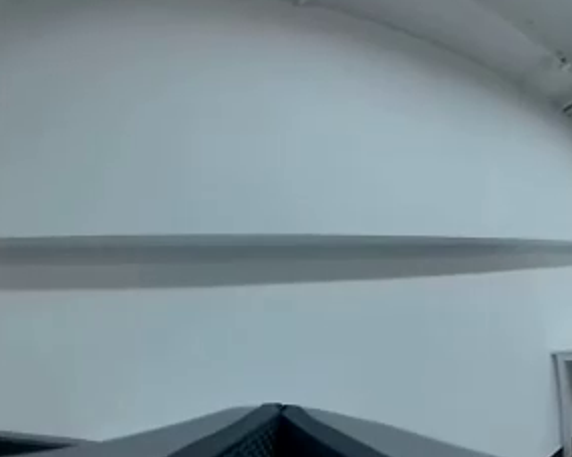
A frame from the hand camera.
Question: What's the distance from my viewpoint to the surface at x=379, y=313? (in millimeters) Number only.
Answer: 1283

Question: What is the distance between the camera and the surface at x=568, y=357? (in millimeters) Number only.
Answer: 1351

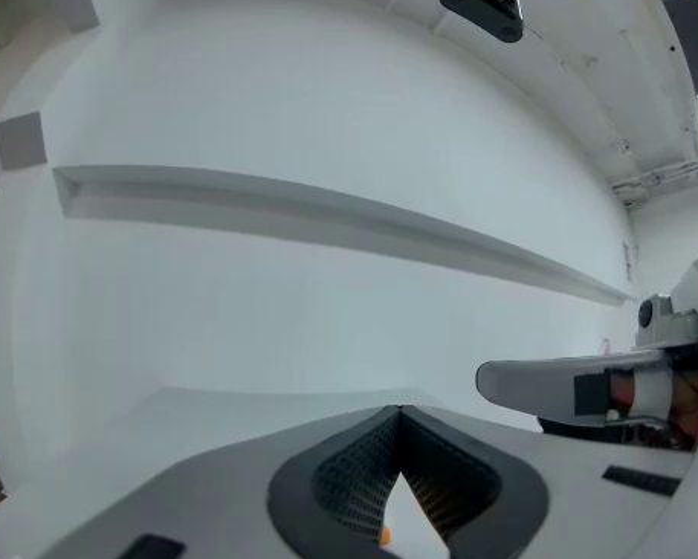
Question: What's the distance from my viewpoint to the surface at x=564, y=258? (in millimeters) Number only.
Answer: 1165

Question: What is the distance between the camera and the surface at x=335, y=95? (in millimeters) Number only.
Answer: 861

